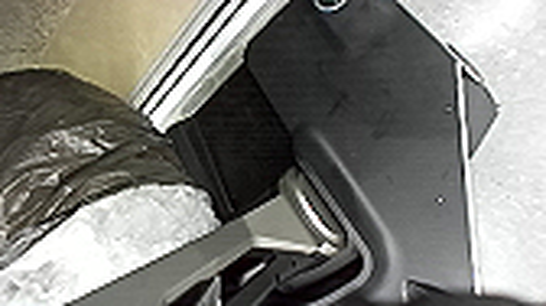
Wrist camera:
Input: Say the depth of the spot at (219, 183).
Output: Approx. 54.1 cm
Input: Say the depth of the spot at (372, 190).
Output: Approx. 39.7 cm
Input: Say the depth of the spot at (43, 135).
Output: Approx. 26.7 cm
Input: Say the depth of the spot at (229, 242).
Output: Approx. 27.0 cm
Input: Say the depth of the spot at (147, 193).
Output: Approx. 27.3 cm
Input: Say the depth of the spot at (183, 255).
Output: Approx. 23.0 cm
